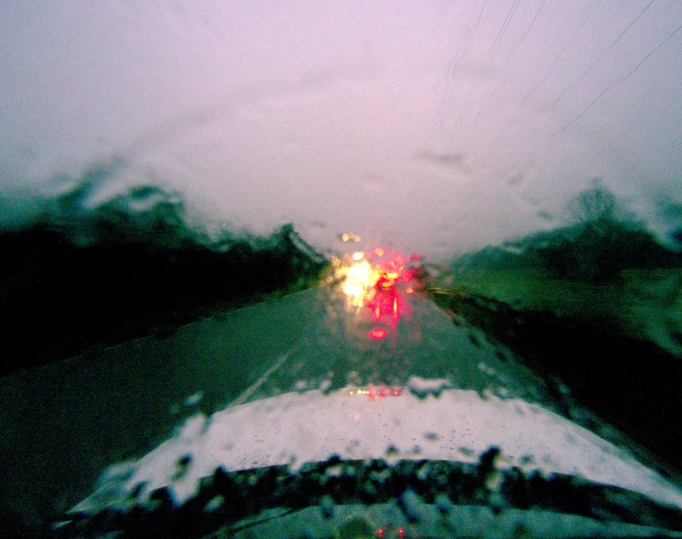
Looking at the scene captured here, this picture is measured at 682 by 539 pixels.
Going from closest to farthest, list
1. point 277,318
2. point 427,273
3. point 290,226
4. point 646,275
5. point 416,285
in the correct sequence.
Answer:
point 646,275 → point 277,318 → point 416,285 → point 290,226 → point 427,273

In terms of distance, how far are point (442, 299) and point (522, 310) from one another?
7977 millimetres

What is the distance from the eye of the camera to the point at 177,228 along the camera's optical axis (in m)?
11.6

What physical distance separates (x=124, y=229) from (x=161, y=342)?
30.0 ft

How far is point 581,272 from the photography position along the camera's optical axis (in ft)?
15.1

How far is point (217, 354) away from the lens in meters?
6.09

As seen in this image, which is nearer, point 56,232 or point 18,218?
point 18,218

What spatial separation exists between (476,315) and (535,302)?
2766 mm

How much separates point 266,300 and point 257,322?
7.12 metres

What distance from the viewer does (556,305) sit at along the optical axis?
18.2ft

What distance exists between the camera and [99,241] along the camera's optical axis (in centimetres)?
1315

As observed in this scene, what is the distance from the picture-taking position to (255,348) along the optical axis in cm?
652

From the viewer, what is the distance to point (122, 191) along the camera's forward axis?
1613cm

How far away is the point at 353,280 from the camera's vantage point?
55.9 meters

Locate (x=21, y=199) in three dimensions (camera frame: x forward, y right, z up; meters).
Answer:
(10.33, -9.21, 2.02)

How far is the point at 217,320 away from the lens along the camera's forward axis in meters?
10.2

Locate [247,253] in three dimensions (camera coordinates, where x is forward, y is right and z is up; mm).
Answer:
(25776, -7171, 1294)

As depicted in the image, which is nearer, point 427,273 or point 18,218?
point 18,218

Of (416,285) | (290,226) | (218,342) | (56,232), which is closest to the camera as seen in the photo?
(218,342)

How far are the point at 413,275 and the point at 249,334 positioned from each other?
3795cm

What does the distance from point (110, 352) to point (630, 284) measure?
9.29 m

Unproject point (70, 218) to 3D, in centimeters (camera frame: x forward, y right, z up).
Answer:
(1426, -1092, 208)

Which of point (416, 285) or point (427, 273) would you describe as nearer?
point (416, 285)
